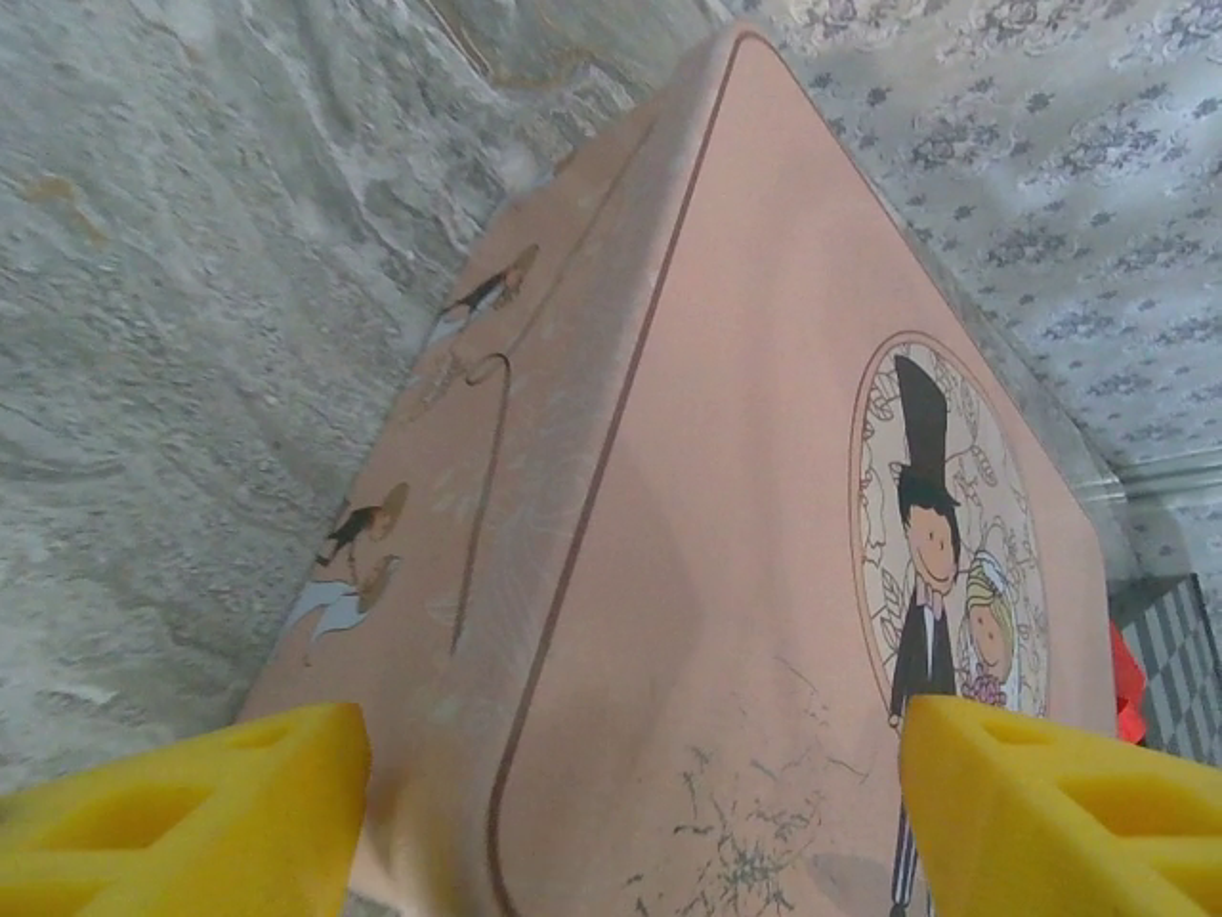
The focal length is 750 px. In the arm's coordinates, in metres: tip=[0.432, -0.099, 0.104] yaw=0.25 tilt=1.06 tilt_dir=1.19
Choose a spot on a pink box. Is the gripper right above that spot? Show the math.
Pink box: pixel (625, 597)
Spot straight below the gripper: (618, 741)
Error right in the image ≈ 0.002 m
Error up in the image ≈ 0.018 m
Image right, in the arm's axes = (cos(yaw), sin(yaw)) = (cos(0.25), sin(0.25)) = (0.969, 0.247)
Image up, in the arm's axes = (-sin(yaw), cos(yaw)) = (-0.247, 0.969)
Move = error right × image right + error up × image up = 0.002 × (0.969, 0.247) + 0.018 × (-0.247, 0.969) = (-0.003, 0.018) m
Goal = tip + move = (0.432, -0.099) + (-0.003, 0.018) = (0.429, -0.081) m
Distance to move = √((-0.003)² + 0.018²) = 0.018 m
Lined up (within 0.02 m)? 0.018 < 0.02, so yes
